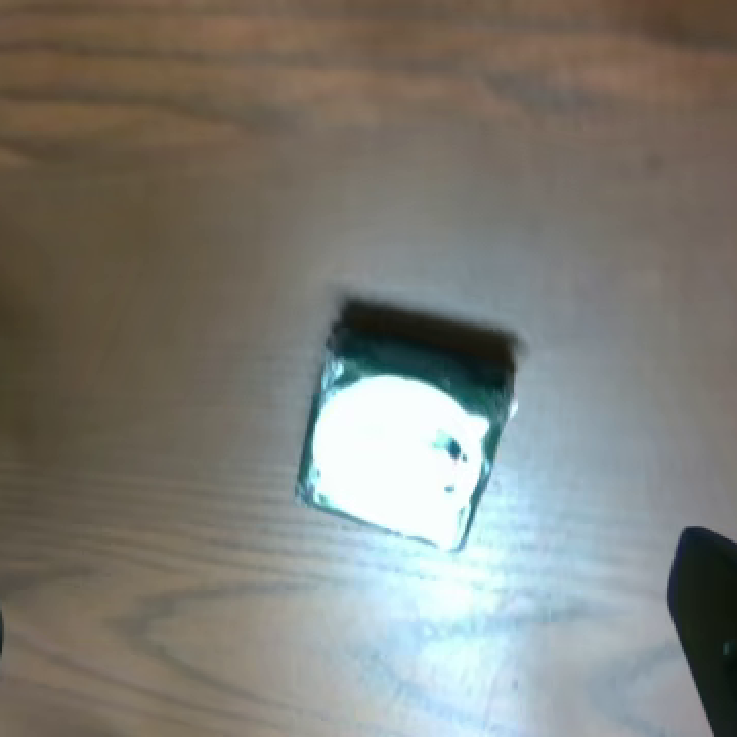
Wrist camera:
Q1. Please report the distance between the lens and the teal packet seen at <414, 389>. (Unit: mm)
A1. 215 mm

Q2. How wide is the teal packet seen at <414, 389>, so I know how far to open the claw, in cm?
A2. 6.2 cm

